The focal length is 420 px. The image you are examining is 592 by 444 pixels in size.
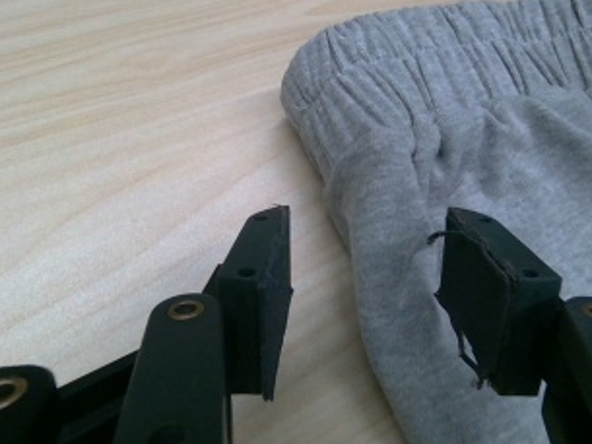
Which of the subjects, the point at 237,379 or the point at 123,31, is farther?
the point at 123,31

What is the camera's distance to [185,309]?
0.236 ft

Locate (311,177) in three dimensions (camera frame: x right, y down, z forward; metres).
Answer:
(0.006, -0.016, 0.153)

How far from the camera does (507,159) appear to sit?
148 mm

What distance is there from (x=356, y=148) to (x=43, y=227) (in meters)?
0.097

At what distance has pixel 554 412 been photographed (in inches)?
2.59

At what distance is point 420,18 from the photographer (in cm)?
16.4

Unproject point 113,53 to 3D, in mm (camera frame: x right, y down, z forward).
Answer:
(-70, -66, 169)

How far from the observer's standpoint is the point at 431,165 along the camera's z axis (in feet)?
0.464

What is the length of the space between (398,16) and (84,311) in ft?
0.496

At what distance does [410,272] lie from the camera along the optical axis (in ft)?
0.345

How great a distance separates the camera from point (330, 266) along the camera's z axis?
0.137 m

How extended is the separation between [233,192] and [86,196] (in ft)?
0.151

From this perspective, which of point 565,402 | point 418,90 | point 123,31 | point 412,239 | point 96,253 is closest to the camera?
point 565,402

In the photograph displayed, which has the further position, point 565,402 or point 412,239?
point 412,239

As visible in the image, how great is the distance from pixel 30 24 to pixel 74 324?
4.86 inches

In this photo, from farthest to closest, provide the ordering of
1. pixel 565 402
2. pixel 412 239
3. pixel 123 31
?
pixel 123 31
pixel 412 239
pixel 565 402

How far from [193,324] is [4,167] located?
112mm

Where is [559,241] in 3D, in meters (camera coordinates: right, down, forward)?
(0.089, 0.007, 0.134)

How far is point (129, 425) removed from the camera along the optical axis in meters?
0.050

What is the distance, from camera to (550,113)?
150 millimetres

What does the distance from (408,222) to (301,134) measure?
63mm

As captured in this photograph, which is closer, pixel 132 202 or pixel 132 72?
pixel 132 202
